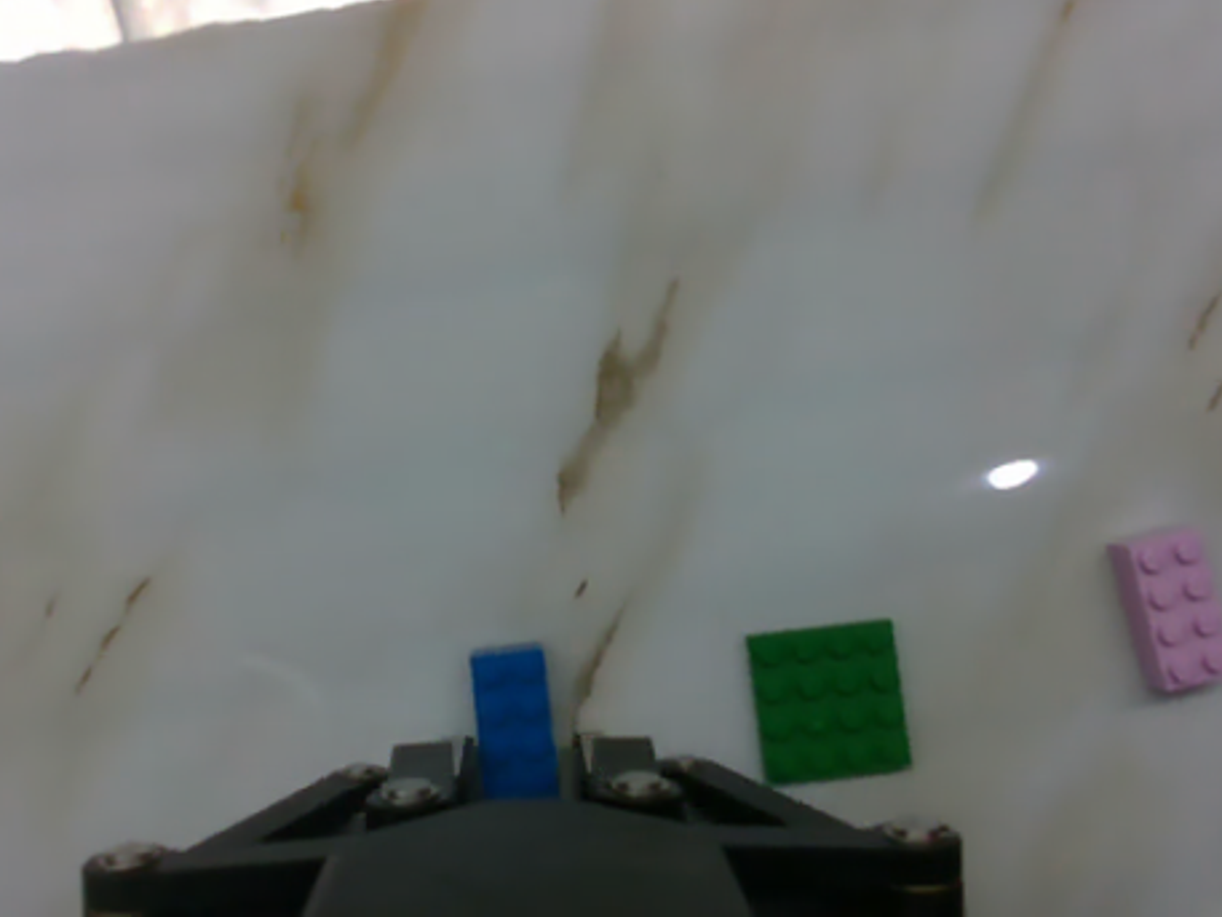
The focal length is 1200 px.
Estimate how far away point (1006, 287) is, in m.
0.270
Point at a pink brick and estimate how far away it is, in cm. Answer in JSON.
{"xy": [1172, 610], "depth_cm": 26.0}
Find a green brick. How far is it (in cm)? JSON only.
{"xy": [832, 699], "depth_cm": 26.3}
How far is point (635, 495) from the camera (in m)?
0.266
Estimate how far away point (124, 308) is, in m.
0.261
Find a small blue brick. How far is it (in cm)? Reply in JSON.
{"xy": [514, 717], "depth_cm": 25.3}
